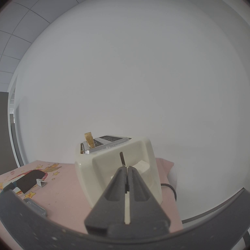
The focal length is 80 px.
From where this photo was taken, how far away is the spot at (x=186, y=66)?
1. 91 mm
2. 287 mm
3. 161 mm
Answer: 2
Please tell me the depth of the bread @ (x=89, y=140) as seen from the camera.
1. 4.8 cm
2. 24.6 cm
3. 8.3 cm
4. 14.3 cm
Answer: 4
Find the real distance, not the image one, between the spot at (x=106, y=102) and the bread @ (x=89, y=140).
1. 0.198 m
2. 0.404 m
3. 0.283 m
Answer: 3
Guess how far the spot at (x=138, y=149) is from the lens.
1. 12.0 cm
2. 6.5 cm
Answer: 1
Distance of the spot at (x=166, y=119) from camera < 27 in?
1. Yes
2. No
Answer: 1
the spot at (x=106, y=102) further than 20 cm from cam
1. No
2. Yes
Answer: 2
